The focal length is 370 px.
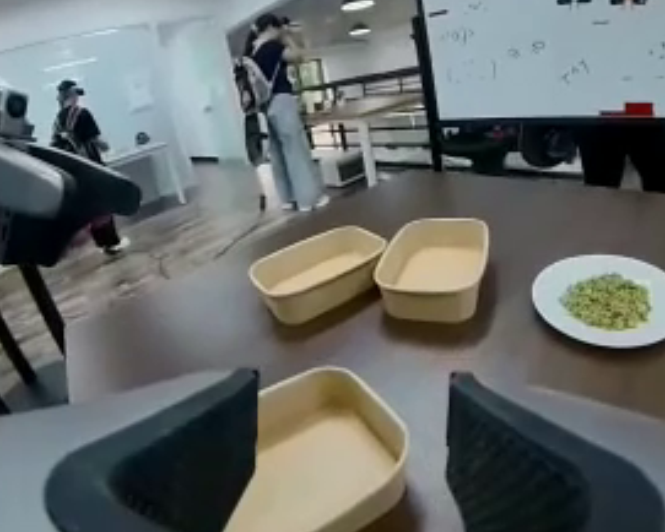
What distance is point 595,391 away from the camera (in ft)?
0.844

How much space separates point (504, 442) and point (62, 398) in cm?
194.7

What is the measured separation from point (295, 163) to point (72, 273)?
2.169 meters

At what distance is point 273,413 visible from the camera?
290mm

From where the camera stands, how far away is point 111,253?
319.7 centimetres

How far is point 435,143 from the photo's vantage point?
1.074 m

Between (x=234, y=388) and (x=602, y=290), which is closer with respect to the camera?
(x=234, y=388)

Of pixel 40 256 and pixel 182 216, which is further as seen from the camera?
pixel 182 216

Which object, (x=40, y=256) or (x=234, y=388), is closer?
(x=234, y=388)

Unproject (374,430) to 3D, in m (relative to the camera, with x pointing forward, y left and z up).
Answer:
(0.276, -0.030, -0.125)

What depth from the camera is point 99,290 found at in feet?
8.240

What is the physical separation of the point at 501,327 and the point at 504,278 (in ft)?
0.291

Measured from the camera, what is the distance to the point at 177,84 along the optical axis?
4.782m

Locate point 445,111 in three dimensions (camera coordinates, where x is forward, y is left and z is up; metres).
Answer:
(0.986, -0.333, 0.448)

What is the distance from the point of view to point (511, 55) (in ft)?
2.481

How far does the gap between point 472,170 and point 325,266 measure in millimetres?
2433

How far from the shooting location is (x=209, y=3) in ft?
14.623

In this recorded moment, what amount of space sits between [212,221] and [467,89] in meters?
2.923

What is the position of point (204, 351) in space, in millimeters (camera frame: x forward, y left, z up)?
(429, 148, -103)

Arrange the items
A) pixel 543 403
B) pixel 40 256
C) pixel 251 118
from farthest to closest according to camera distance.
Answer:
pixel 251 118
pixel 40 256
pixel 543 403

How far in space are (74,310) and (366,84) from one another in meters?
3.510

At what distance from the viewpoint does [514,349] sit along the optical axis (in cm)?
32.3

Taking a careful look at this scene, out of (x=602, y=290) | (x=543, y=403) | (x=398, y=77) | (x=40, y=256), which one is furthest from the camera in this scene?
(x=398, y=77)
